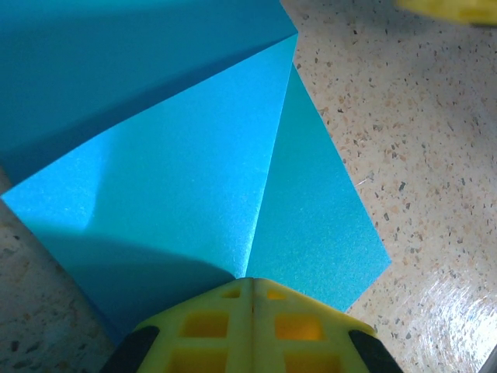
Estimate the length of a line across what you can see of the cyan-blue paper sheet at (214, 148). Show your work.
Real size ≈ 9.7 cm
Endpoints: (11, 178), (326, 133)
Size in pixels = √((326 - 11)² + (178 - 133)²) = 318 px
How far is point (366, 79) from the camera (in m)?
0.134
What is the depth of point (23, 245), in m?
0.072
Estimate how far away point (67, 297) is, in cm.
7.4
